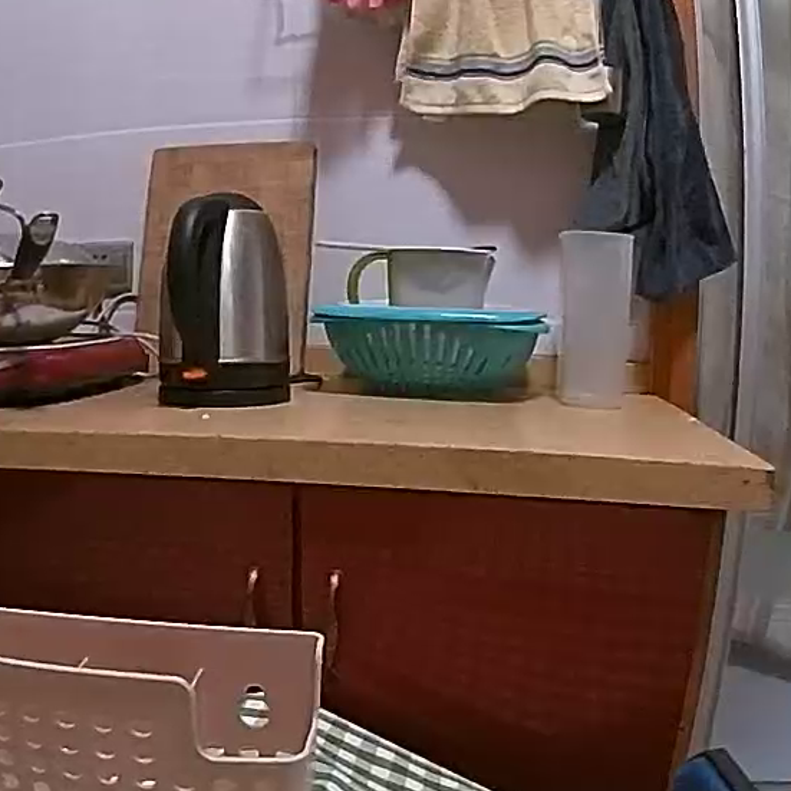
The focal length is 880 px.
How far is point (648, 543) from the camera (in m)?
0.72
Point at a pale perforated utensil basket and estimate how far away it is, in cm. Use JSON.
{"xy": [139, 760], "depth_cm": 39.7}
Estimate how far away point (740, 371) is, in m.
1.27
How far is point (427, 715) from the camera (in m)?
0.80
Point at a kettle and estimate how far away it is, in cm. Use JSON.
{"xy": [218, 286], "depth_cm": 90.1}
